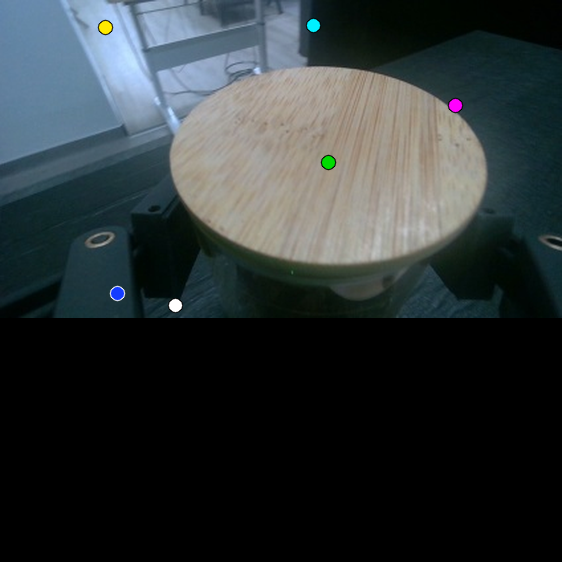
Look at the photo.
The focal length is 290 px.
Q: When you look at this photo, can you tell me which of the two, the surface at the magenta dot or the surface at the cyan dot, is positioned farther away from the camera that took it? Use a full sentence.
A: From the camera's viewpoint, the farther of the surface at the magenta dot and the surface at the cyan dot is the surface at the cyan dot.
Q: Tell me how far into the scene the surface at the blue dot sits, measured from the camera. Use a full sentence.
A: The camera sees the surface at the blue dot at a depth of 5.3cm.
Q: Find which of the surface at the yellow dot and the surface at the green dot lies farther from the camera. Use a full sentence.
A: Between the surface at the yellow dot and the surface at the green dot, the object deeper in the scene is the surface at the yellow dot.
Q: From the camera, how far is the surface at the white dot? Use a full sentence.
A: From the viewpoint of this photo, the surface at the white dot is 12.1cm away.
